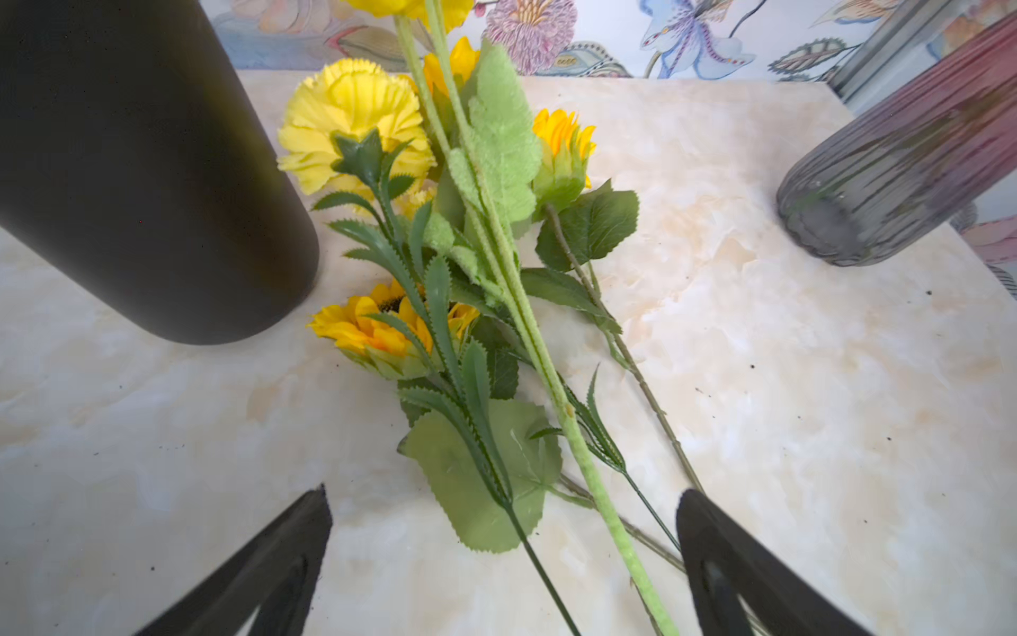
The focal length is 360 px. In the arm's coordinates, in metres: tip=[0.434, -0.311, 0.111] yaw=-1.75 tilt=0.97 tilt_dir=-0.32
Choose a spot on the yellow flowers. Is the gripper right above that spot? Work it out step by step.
Yellow flowers: pixel (354, 118)
Going straight down, the gripper lands at: (474, 512)
Gap right in the picture ≈ -0.063 m
Gap up in the picture ≈ 0.138 m
Picture right, in the arm's axes = (cos(yaw), sin(yaw)) = (cos(-1.75), sin(-1.75)) = (-0.178, -0.984)
Picture up, in the arm's axes = (-sin(yaw), cos(yaw)) = (0.984, -0.178)
Move = gap right · picture right + gap up · picture up = -0.063 · (-0.178, -0.984) + 0.138 · (0.984, -0.178) = (0.147, 0.037) m
Goal = tip + move = (0.434, -0.311) + (0.147, 0.037) = (0.581, -0.274) m
Distance to move = √(0.147² + 0.037²) = 0.152 m
Lined up (within 0.02 m)? 0.152 ≥ 0.02, so no
